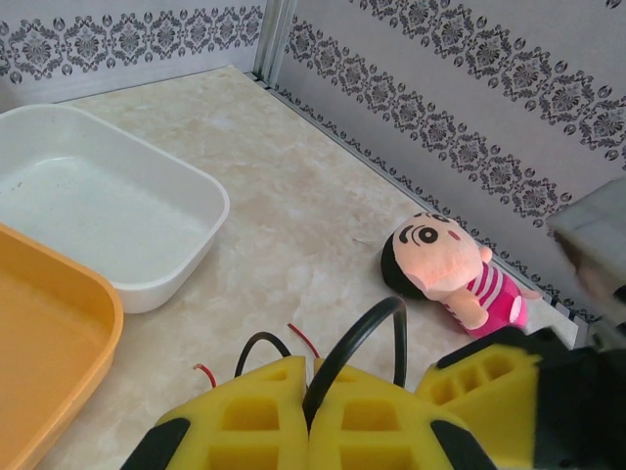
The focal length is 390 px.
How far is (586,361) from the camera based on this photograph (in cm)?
13.7

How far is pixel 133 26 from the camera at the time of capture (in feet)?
1.706

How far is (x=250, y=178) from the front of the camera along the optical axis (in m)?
0.522

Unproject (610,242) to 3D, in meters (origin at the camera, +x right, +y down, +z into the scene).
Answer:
(0.075, 0.001, 0.094)

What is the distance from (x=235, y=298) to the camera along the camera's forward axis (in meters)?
0.396

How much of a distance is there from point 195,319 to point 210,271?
5.9cm

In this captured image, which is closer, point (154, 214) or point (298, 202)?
point (154, 214)

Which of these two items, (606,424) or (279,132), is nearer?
(606,424)

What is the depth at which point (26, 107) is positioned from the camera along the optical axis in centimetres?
38.9

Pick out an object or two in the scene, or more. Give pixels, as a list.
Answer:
- black cable (342, 345)

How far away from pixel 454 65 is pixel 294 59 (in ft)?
0.997

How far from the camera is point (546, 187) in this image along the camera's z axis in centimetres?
55.6

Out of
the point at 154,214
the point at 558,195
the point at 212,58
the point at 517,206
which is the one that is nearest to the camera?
the point at 154,214

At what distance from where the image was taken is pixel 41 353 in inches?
11.90

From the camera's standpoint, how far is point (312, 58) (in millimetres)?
703

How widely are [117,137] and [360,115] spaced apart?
42.9 cm

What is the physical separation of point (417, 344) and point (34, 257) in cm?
37.3

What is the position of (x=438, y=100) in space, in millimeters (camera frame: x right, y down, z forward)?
(206, -215, 597)
